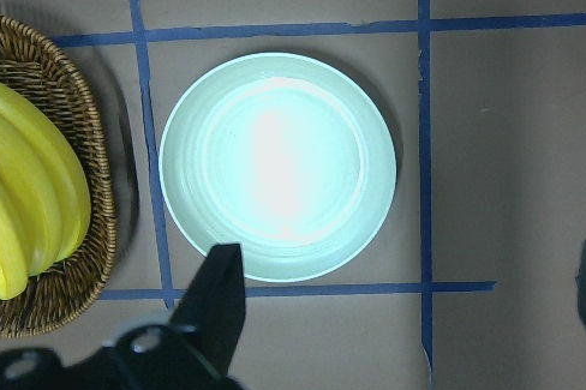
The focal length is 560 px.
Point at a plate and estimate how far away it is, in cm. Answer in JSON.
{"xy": [276, 166], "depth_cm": 48.4}
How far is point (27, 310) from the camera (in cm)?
49.1
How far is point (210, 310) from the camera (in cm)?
11.6
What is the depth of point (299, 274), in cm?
49.1
